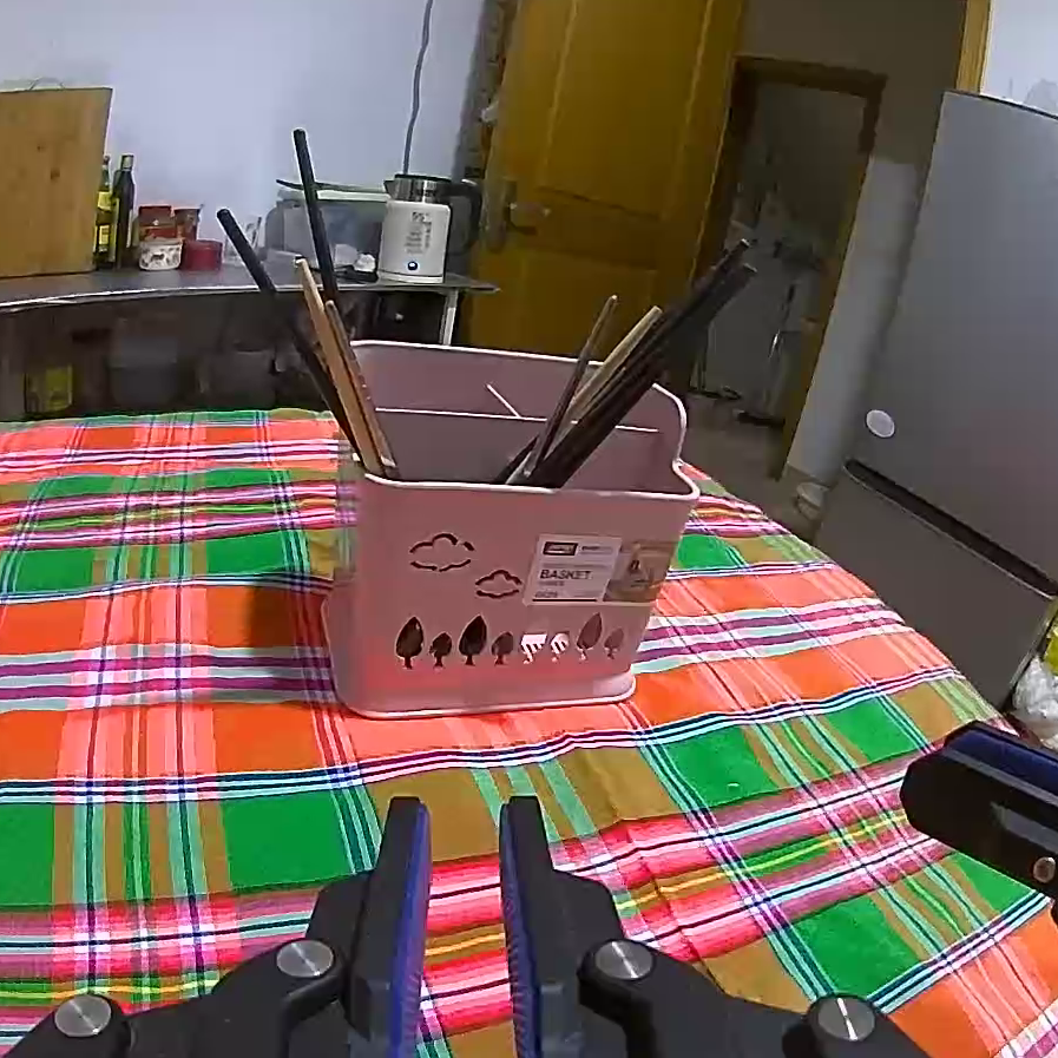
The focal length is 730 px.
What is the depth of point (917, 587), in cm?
112.5
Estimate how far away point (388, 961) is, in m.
0.081
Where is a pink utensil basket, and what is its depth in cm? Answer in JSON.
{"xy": [470, 596], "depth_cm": 29.6}
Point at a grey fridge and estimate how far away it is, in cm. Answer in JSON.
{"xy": [1000, 425], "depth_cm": 94.3}
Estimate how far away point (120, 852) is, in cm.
22.6
